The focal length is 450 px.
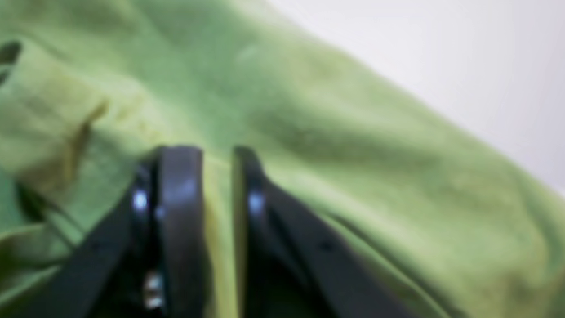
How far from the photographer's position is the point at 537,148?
0.605 feet

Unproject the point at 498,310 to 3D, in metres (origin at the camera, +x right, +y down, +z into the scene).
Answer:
(0.061, 0.043, 0.133)

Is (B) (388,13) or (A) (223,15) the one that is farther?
(B) (388,13)

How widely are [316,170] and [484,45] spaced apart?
87 millimetres

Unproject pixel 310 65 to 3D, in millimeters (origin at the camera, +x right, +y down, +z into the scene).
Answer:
(7, -24, 125)

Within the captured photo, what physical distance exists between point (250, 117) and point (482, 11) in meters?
0.10

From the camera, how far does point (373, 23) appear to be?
0.16 meters

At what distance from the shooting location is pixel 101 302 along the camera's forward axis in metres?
0.07

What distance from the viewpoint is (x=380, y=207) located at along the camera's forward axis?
0.425ft

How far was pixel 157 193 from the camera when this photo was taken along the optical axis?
0.304 feet

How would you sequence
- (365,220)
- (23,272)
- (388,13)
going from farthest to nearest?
(388,13) → (365,220) → (23,272)

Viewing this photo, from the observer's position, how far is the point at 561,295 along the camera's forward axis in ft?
0.46

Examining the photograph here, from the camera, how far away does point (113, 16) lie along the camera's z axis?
0.379ft

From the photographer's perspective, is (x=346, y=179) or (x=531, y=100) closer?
(x=346, y=179)

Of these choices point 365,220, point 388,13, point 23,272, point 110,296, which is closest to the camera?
point 110,296

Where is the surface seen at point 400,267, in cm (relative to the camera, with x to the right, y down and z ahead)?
(3.2, 3.0, 12.6)

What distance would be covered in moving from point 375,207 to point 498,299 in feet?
0.14

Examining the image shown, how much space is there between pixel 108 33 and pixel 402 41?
0.10 metres

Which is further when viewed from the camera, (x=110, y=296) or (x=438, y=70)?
(x=438, y=70)

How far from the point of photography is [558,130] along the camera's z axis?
188 mm

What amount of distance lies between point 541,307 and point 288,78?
99 millimetres

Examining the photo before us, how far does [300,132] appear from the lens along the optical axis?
12.4cm
